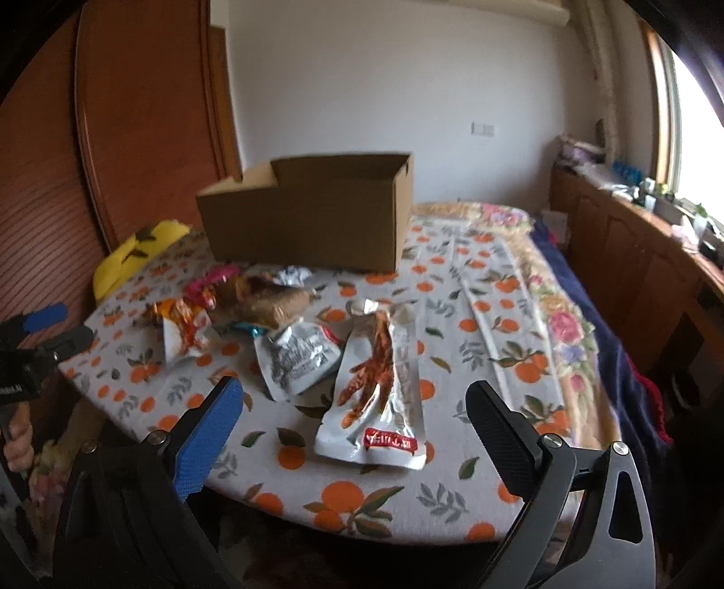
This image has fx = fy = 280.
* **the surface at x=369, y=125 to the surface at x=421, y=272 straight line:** 187.1 cm.
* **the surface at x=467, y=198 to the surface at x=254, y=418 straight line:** 216.1 cm.
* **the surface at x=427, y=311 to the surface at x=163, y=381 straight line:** 29.3 cm.
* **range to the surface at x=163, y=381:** 22.9 cm.
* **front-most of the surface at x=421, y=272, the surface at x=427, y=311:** The surface at x=427, y=311.
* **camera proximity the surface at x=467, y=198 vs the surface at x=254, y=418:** The surface at x=254, y=418.
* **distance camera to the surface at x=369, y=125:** 175.4 cm.
